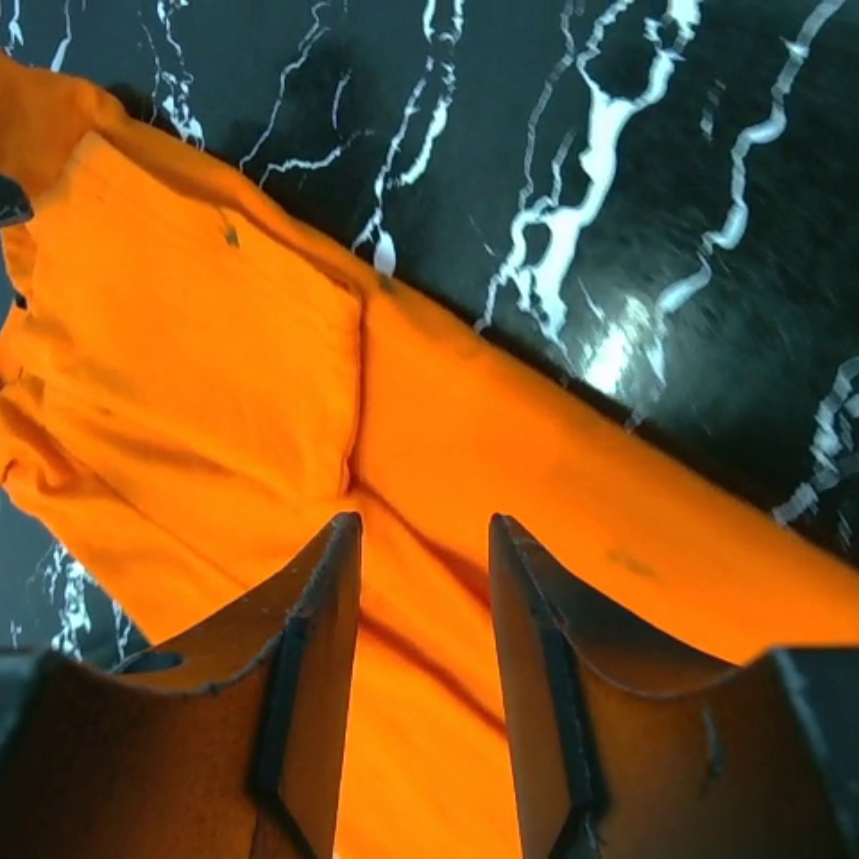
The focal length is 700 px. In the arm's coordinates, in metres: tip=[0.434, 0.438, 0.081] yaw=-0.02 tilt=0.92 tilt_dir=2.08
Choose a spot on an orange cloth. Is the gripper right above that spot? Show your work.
Orange cloth: at (212, 383)
Where the gripper would land: (534, 487)
Error right in the image ≈ -0.124 m
Error up in the image ≈ 0.028 m
Image right, in the arm's axes = (cos(yaw), sin(yaw)) = (cos(-0.02), sin(-0.02)) = (1.000, -0.020)
Image up, in the arm's axes = (-sin(yaw), cos(yaw)) = (0.020, 1.000)
Move = error right × image right + error up × image up = -0.124 × (1.000, -0.020) + 0.028 × (0.020, 1.000) = (-0.123, 0.030) m
Goal = tip + move = (0.434, 0.438) + (-0.123, 0.030) = (0.311, 0.468) m
Distance to move = √((-0.123)² + 0.030²) = 0.127 m
Lined up (within 0.02 m)? 0.127 ≥ 0.02, so no
